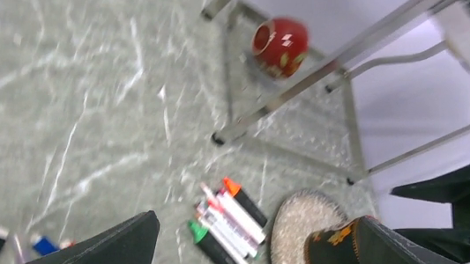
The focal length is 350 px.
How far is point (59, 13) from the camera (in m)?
0.427
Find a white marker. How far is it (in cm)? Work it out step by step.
Pixel: (235, 210)
Opposite edges: (218, 193), (263, 240)
Size in pixels = sqrt((263 - 218)**2 + (240 - 193)**2) = 65 px
Actual size ~ 10.0 cm
Depth = focal length * actual size / size in pixels = 350 * 10.0 / 65 = 53.8 cm
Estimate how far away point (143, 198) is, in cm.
42.4
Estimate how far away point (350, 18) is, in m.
0.835
